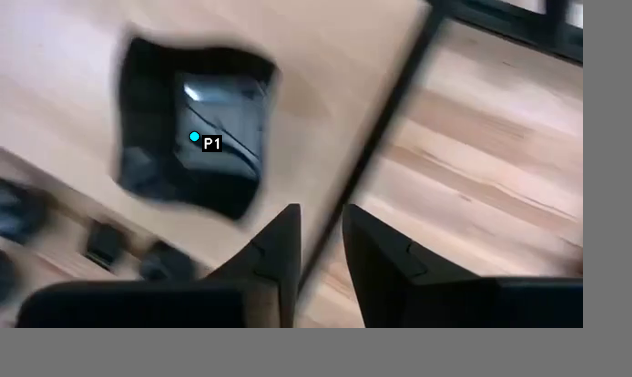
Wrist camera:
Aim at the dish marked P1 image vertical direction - Up
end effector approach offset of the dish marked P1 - 2.3 inches
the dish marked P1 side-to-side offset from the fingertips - 2.6 inches to the left
